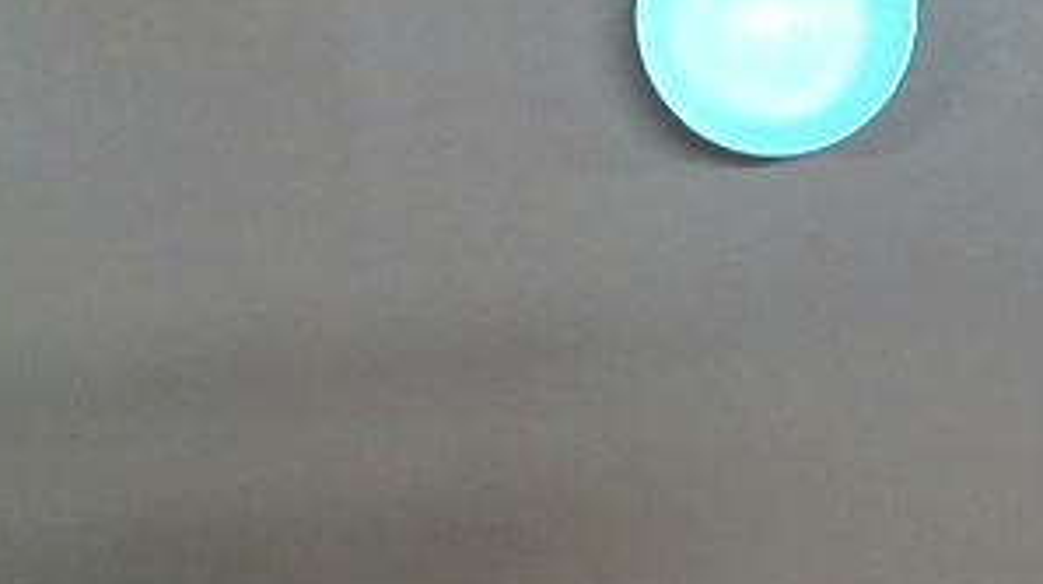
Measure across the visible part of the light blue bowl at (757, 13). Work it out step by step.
Real size ~ 12.1 cm
Edge pixels: (638, 13), (915, 13)
Size in pixels = 915 - 638 = 277 px
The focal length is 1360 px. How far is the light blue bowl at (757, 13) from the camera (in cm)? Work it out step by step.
Depth = focal length * real size / size in pixels = 1360 * 12.1 / 277 = 59.4 cm
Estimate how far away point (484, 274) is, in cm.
63.3
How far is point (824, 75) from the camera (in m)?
0.616
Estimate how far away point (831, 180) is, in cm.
62.7
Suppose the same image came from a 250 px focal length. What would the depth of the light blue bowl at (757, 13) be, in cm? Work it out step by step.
Depth = focal length * real size / size in pixels = 250 * 12.1 / 277 = 10.9 cm
